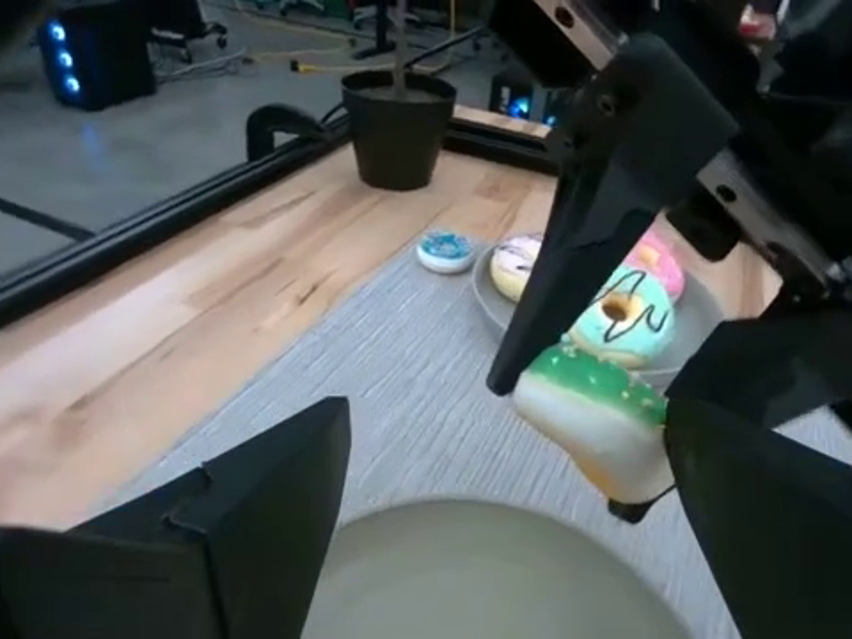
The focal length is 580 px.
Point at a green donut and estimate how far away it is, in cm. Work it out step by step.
Position in the image: (600, 394)
Edge pixels: (570, 455), (645, 384)
Span in the image = sqrt((645 - 570)^2 + (455 - 384)^2) = 103 px
True span: about 2.1 cm
Depth = focal length * true span / span in the image = 580 * 2.1 / 103 = 11.8 cm
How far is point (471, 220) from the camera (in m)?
0.58
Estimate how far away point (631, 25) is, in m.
0.14
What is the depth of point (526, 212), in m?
0.61
